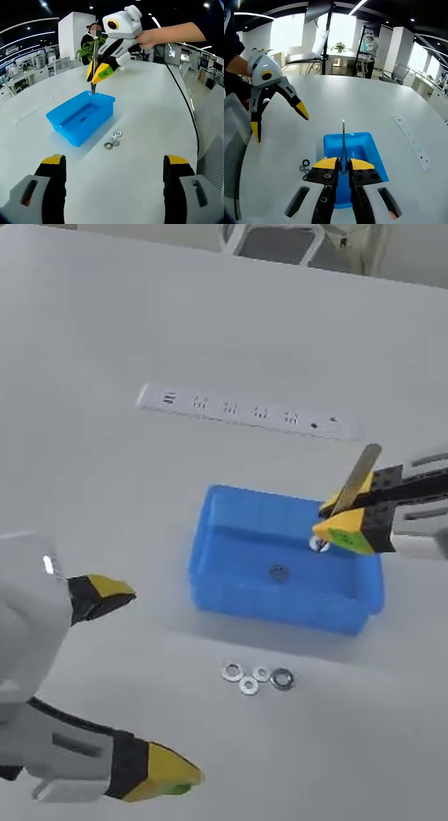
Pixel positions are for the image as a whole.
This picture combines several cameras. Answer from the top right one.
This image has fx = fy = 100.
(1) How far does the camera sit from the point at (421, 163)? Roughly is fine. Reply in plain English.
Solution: Its depth is about 0.21 meters.
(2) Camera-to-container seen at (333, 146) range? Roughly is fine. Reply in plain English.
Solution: Maybe 0.25 meters.
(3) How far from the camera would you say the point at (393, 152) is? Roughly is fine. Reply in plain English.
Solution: Looks like 0.25 meters.
